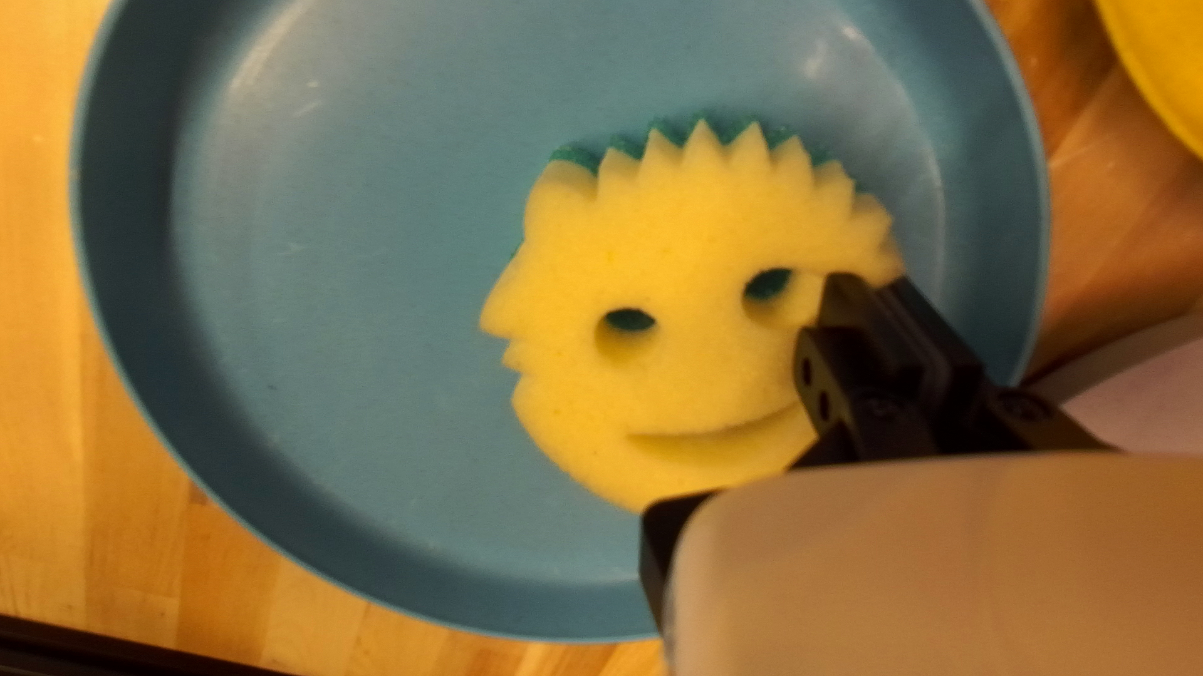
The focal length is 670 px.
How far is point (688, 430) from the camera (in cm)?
16.8
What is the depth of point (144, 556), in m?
0.253
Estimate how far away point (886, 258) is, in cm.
14.7
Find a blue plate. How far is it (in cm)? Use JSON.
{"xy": [319, 137], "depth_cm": 17.2}
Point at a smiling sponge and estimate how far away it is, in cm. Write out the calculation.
Position in the image: (653, 301)
Edges: (582, 483), (765, 139)
Apparent span = √((765 - 582)² + (483 - 139)²) = 390 px
Actual span ≈ 9.7 cm
Depth = focal length × actual span / apparent span = 670 × 9.7 / 390 = 16.7 cm
